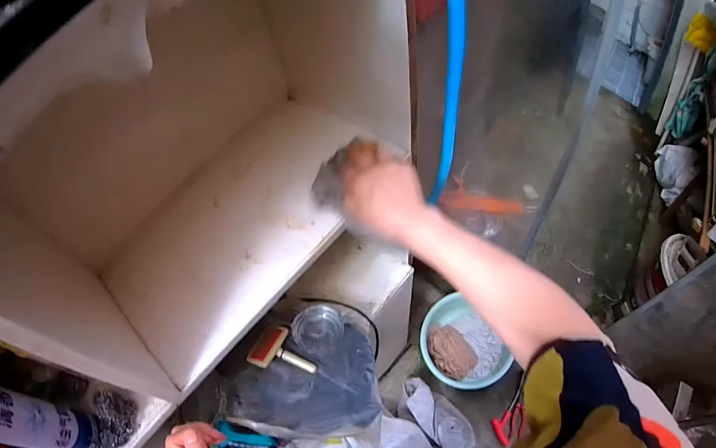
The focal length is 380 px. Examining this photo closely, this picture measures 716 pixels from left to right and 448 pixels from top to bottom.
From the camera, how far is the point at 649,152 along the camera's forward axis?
1.767 meters

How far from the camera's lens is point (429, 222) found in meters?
0.419

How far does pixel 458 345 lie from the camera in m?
1.293

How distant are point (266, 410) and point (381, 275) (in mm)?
385

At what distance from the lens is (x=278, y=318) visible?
760mm

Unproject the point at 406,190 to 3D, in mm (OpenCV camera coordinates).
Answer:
(56, -40, 444)

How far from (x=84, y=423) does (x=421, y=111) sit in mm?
758

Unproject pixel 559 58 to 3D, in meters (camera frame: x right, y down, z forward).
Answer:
(1.145, -0.966, 1.789)

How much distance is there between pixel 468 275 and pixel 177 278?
376 millimetres

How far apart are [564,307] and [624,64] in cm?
307.4

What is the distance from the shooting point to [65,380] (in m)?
0.374

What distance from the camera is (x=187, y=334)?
1.431ft

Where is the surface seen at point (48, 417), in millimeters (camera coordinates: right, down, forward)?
(-347, 206, 281)

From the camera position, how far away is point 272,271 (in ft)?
1.565

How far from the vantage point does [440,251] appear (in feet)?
1.313

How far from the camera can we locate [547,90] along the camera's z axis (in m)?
1.859
